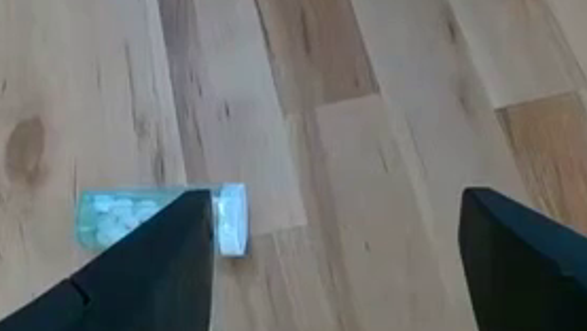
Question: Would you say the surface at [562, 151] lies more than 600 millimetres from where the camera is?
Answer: no

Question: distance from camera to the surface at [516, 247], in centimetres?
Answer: about 8.7 centimetres

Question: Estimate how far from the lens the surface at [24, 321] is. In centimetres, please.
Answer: about 6.7 centimetres

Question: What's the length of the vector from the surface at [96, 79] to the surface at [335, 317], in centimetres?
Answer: about 14.5 centimetres

